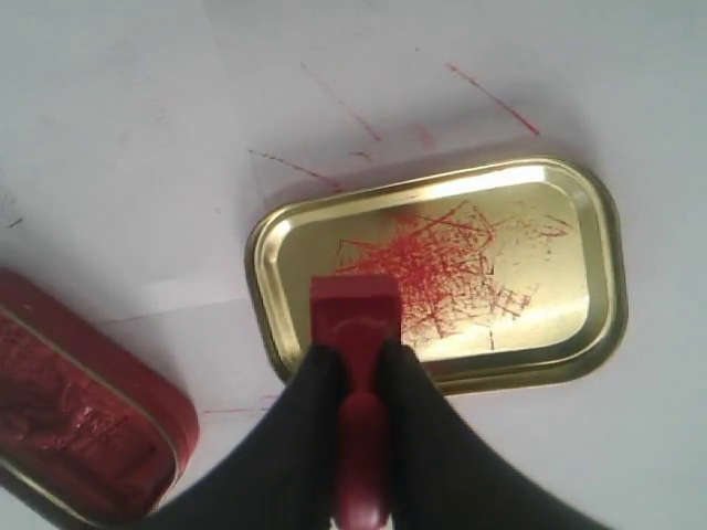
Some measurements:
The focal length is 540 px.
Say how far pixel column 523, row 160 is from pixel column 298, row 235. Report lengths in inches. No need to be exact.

3 inches

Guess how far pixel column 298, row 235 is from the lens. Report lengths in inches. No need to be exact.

8 inches

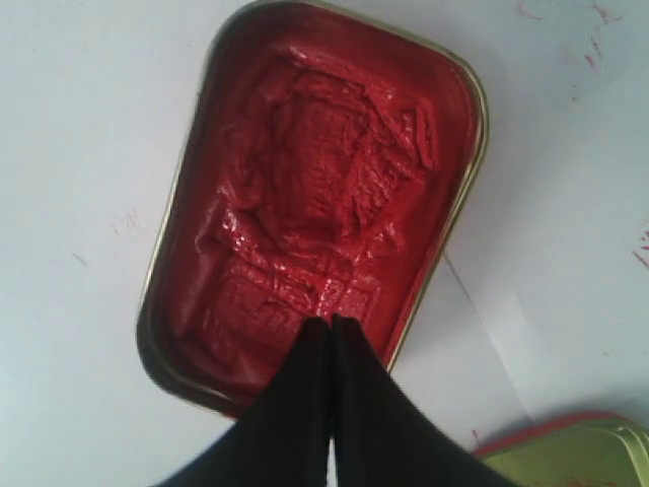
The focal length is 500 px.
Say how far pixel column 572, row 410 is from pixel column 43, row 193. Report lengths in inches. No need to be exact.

8 inches

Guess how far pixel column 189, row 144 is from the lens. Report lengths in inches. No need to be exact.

6 inches

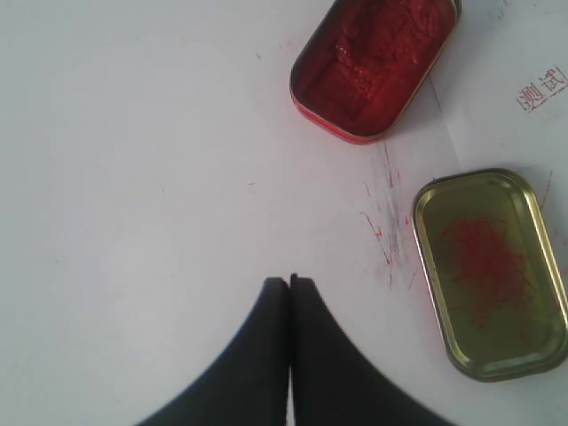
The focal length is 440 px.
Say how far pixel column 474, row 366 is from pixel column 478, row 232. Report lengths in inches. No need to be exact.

3 inches

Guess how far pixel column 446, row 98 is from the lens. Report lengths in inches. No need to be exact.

13 inches

